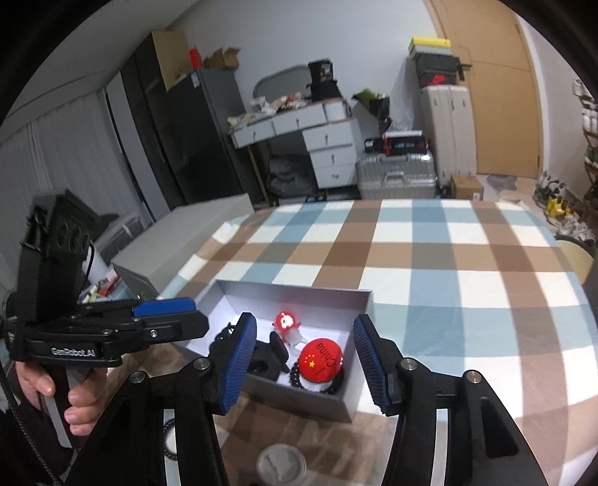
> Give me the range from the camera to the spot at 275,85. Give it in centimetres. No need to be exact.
About 159 cm
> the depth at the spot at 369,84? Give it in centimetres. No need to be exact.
About 141 cm
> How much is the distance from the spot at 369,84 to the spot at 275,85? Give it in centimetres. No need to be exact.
About 81 cm
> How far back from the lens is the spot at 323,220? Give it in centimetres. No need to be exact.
About 46 cm
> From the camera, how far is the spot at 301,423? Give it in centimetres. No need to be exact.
About 16 cm
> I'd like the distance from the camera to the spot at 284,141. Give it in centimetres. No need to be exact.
About 195 cm
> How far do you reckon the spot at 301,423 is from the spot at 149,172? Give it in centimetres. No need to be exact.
About 311 cm
